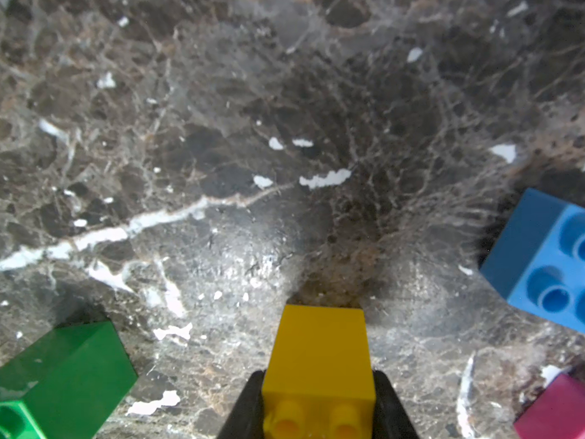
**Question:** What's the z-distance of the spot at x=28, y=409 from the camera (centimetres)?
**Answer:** 10.1 cm.

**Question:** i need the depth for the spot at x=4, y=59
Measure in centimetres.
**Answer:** 10.5 cm.

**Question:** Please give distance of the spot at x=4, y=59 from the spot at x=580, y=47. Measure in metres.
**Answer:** 0.182 m.

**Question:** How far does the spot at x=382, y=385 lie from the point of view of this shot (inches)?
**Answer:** 3.2 in.

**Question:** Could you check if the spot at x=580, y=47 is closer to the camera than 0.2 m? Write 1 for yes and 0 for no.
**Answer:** 1

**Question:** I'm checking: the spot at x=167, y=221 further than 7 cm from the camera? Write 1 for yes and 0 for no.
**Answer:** 1

